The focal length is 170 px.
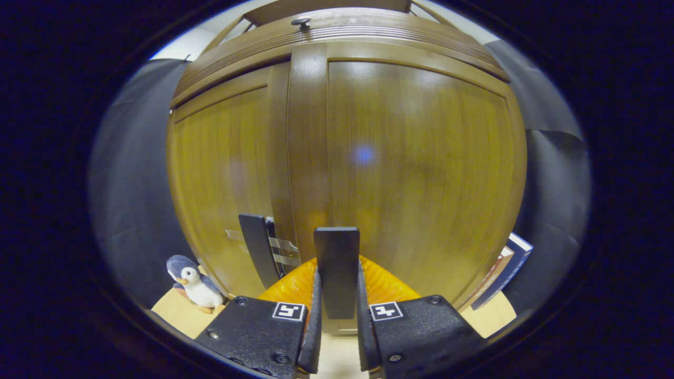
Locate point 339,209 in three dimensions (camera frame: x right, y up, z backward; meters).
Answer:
(0.002, -0.016, -0.148)

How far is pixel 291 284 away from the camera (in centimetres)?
9.2

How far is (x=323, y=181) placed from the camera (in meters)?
0.14

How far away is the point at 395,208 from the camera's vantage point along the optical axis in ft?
0.47

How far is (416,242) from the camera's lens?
0.15 m

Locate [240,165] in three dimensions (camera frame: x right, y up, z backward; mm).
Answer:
(-106, 35, -160)

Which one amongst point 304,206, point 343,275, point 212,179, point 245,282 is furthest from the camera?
point 245,282

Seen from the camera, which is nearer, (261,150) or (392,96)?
(392,96)

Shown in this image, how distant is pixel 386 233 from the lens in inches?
5.99

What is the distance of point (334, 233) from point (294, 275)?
4.6cm

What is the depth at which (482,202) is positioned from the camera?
0.13 meters

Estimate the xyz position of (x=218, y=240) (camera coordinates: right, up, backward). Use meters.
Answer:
(-0.186, -0.084, -0.204)

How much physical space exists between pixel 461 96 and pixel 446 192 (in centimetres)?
11.0

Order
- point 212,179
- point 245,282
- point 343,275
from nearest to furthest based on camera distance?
point 343,275, point 212,179, point 245,282

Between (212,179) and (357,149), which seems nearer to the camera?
(357,149)

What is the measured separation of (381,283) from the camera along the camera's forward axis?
91 millimetres

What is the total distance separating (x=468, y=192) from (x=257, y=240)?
8.27 inches

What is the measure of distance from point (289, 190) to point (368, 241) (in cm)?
9.3

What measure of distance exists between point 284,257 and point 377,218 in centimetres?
10.9

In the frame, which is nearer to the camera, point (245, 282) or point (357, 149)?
point (357, 149)

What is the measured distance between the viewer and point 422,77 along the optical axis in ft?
0.34

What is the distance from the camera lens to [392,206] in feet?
0.47

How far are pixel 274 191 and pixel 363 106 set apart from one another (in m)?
0.11
